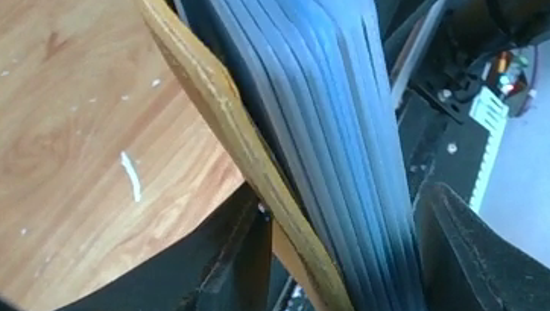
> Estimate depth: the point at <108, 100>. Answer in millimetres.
~452 millimetres.
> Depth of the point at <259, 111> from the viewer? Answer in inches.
~3.9 inches.
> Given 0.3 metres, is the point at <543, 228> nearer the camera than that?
No.
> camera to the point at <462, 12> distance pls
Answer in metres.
~0.618 metres.
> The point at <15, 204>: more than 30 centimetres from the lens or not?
Yes.
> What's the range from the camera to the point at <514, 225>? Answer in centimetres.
~61.4 centimetres.
